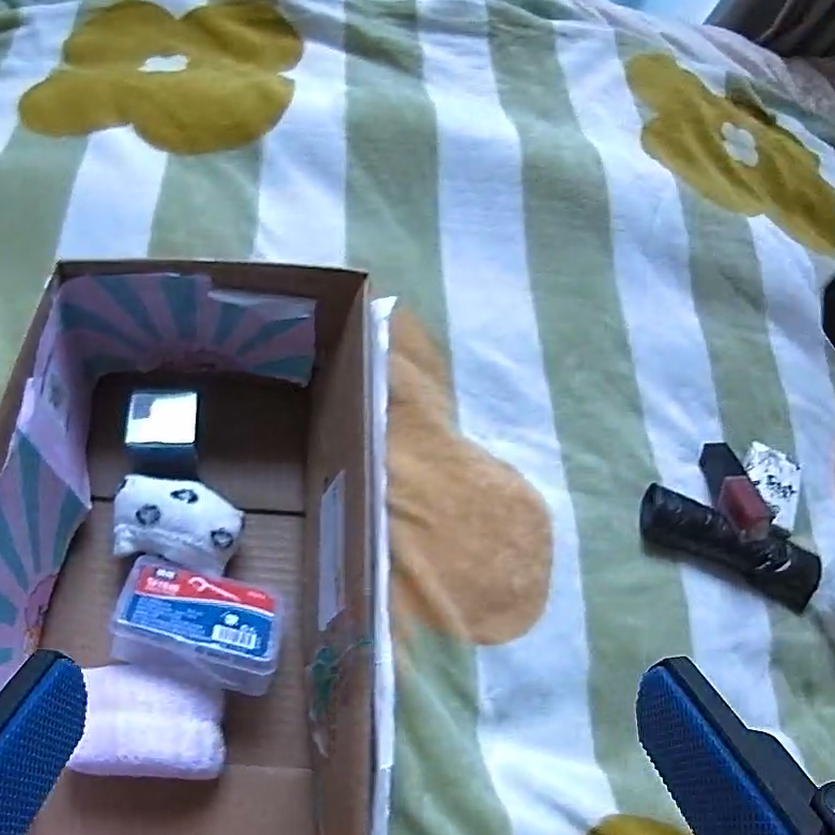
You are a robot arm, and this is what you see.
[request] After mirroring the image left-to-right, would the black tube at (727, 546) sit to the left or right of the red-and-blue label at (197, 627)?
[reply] Left
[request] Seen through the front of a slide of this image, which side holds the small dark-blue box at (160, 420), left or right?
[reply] Left
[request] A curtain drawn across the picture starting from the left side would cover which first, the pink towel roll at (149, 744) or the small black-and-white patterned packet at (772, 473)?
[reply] The pink towel roll
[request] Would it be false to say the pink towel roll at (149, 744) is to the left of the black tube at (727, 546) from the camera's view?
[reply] No
